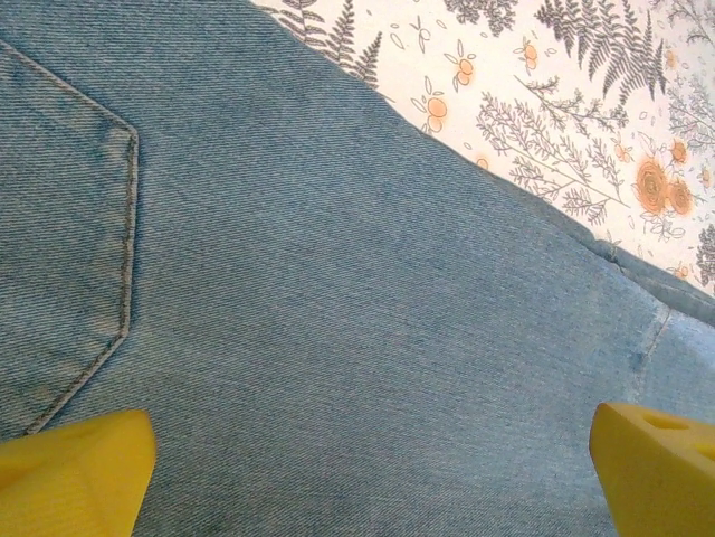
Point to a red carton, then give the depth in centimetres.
I'd need a view that shows the red carton, and this one doesn't.
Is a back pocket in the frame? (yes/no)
yes
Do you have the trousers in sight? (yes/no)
yes
